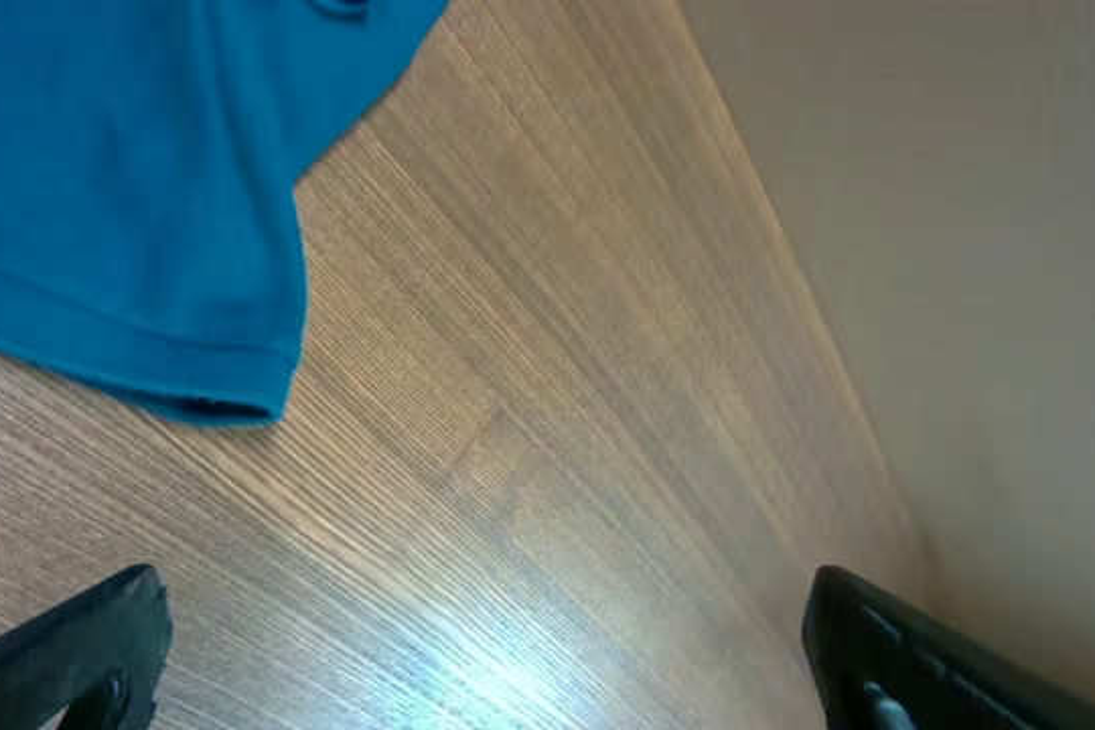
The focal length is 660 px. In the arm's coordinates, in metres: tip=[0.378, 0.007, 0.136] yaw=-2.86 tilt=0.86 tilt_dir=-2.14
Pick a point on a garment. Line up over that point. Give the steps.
Garment: at (88, 134)
Spot straight below the gripper: (179, 492)
Error right in the picture ≈ -0.033 m
Error up in the picture ≈ 0.103 m
Picture right, in the arm's axes = (cos(yaw), sin(yaw)) = (cos(-2.86), sin(-2.86)) = (-0.961, -0.278)
Picture up, in the arm's axes = (-sin(yaw), cos(yaw)) = (0.278, -0.961)
Move = error right × picture right + error up × picture up = -0.033 × (-0.961, -0.278) + 0.103 × (0.278, -0.961) = (0.060, -0.090) m
Target = tip + move = (0.378, 0.007) + (0.060, -0.090) = (0.438, -0.083) m
Distance to move = √(0.060² + (-0.090)²) = 0.108 m
Lined up before moving (within 0.02 m)? 0.108 ≥ 0.02, so no
